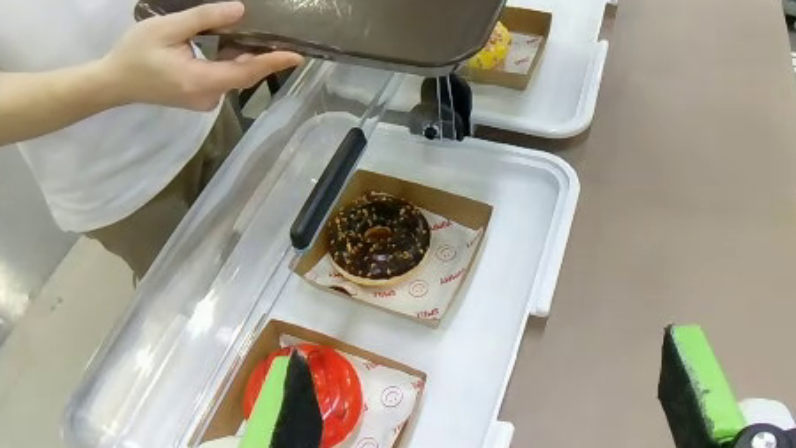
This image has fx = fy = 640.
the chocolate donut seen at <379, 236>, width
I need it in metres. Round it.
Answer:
approx. 0.09 meters
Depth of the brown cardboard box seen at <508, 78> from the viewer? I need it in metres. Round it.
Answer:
approx. 0.71 meters
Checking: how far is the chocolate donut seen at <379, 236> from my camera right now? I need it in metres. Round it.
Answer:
approx. 0.56 meters
